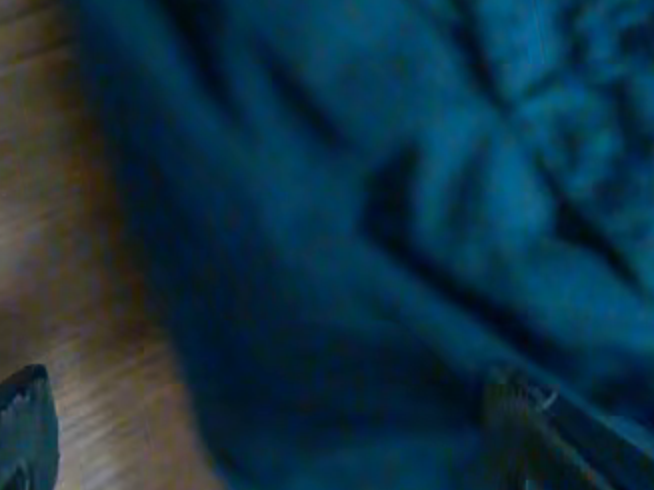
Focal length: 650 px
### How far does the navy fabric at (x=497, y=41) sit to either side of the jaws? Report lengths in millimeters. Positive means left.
-49

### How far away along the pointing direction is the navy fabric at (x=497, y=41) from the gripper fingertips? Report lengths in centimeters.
6.9

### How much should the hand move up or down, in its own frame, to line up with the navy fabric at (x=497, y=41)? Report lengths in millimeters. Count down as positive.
-35

